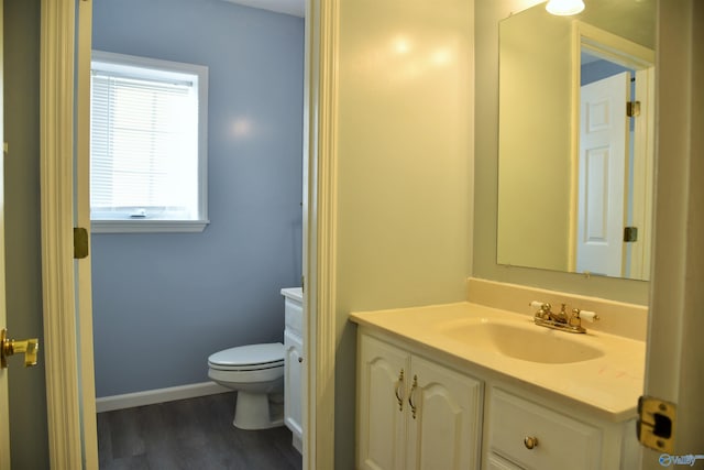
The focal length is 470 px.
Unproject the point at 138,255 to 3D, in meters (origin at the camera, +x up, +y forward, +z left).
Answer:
(-0.13, 2.89, 1.32)

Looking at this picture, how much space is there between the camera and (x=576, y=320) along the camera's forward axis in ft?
4.99

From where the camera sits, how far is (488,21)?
6.28ft

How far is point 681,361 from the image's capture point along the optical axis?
0.52 m

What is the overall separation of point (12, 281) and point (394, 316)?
1.16m

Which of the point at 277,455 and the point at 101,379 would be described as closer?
the point at 277,455

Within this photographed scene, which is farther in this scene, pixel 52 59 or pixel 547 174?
pixel 547 174

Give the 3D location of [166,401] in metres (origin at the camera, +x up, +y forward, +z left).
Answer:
(-1.07, 3.00, 1.19)

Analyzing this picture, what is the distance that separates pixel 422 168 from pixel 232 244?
1743 millimetres

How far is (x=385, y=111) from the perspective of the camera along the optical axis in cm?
175

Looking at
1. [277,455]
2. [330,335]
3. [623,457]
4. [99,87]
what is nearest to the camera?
[623,457]

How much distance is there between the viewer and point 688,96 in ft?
1.65

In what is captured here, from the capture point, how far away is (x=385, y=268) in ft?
5.82

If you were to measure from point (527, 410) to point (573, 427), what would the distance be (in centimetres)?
12

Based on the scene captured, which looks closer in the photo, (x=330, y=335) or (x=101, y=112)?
(x=330, y=335)

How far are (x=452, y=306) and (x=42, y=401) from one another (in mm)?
1414

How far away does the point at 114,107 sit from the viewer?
2.86 meters

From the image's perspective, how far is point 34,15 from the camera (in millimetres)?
1225

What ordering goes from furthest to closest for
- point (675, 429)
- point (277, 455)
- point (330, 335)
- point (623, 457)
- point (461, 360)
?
point (277, 455), point (330, 335), point (461, 360), point (623, 457), point (675, 429)

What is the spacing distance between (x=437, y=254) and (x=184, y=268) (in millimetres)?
1827

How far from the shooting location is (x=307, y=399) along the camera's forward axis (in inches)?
67.2

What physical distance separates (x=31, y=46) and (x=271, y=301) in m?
2.31

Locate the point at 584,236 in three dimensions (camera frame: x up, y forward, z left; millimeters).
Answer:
(-4, 1581, -789)
